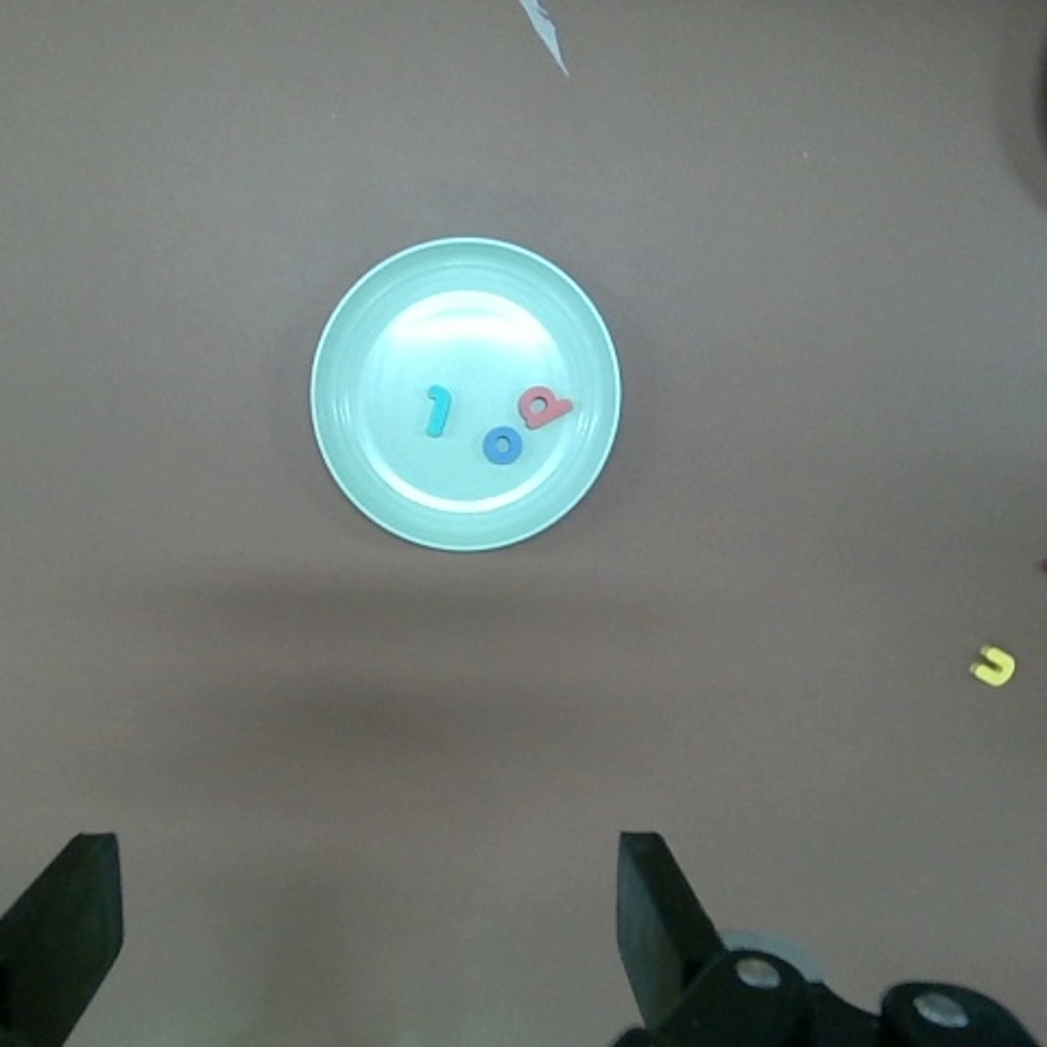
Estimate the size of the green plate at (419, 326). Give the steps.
True size ≈ 19.9 cm
Edges: (466, 238), (466, 550)
Apparent size = 550 - 238 = 312 px
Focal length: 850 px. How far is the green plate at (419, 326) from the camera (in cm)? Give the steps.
Depth = focal length · true size / apparent size = 850 · 19.9 / 312 = 54.2 cm
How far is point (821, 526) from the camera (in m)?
0.578
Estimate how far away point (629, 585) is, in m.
0.585
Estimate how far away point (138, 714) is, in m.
0.601
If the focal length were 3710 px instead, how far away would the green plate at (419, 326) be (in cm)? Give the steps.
Depth = focal length · true size / apparent size = 3710 · 19.9 / 312 = 236.6 cm
